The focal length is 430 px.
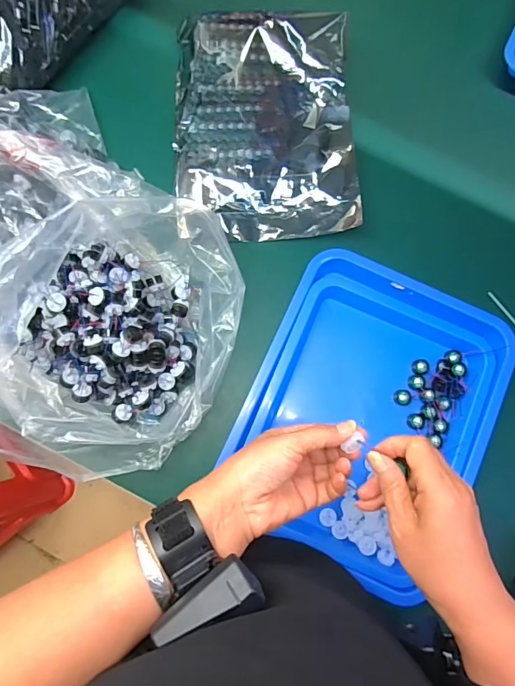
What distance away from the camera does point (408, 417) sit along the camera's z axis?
568 mm

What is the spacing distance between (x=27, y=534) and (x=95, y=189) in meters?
1.11

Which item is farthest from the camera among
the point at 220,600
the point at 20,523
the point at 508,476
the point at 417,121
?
the point at 20,523

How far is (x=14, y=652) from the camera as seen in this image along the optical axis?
0.25 meters

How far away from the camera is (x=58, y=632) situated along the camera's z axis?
0.837 ft

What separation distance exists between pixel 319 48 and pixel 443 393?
0.54 metres

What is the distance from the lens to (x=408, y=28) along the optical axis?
2.316ft

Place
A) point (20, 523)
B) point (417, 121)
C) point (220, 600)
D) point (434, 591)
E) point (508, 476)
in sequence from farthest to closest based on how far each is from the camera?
point (20, 523) → point (417, 121) → point (508, 476) → point (434, 591) → point (220, 600)

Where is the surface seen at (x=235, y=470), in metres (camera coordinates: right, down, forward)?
(-0.017, 0.096, 0.320)

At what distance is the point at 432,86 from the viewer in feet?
2.24

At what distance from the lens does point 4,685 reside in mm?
237

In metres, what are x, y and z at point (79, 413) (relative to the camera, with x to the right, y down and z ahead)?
(-0.214, 0.085, 0.514)

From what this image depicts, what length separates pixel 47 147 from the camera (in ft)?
1.71

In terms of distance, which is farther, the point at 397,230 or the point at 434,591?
the point at 397,230

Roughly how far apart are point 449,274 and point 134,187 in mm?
455

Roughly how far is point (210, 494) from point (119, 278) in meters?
0.31

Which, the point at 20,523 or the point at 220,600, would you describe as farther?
the point at 20,523

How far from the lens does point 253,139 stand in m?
0.62

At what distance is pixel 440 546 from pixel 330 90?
607mm

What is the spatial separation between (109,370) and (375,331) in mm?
353

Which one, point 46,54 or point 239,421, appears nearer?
point 239,421

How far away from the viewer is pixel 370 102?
0.70 meters

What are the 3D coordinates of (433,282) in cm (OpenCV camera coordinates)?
(25.8, -8.8, 62.4)
